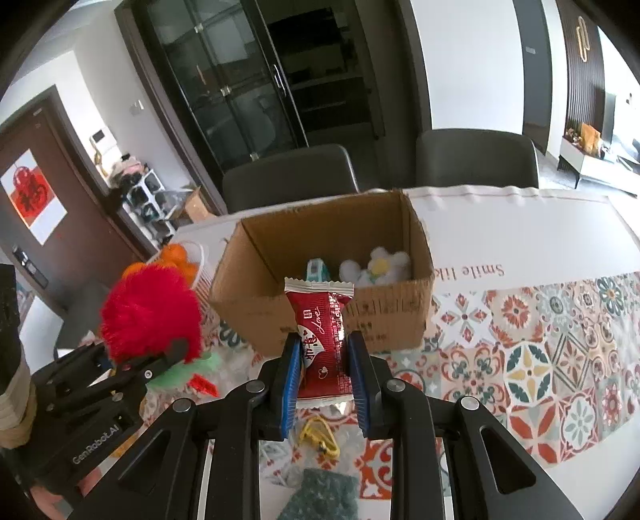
**Tell me the distance from the viewpoint to the box seen at 384,316. [millimetres]**
approximately 239 millimeters

**So how far away from us is the white plush flower seen at 378,266 in this picture (millimetres)?**
approximately 323 millimeters

**What is the distance between the camera and the red snack packet seen at 322,340 (millimetres)?**
approximately 109 millimeters

**How do the spot at 187,199 and the spot at 242,104 compare, which is closer to the camera?**
the spot at 242,104

**The spot at 299,457 and the spot at 299,353: which is further from the camera?**
the spot at 299,457

**Between the spot at 159,233 and the spot at 477,406, which is nearer the lens?**
the spot at 477,406

